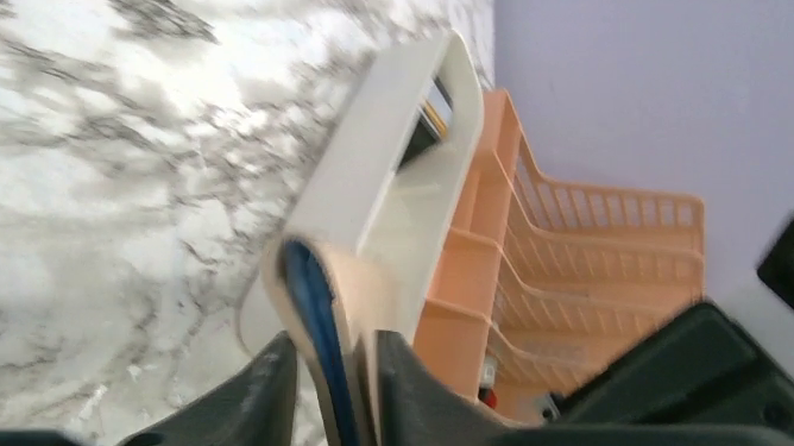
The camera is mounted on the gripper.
how much left or right till im lined up with the long white tray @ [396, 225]
I need it in m.
Answer:
right: 0.038 m
What's the depth of the long white tray in this frame? I need it in m.
Answer:
0.469 m
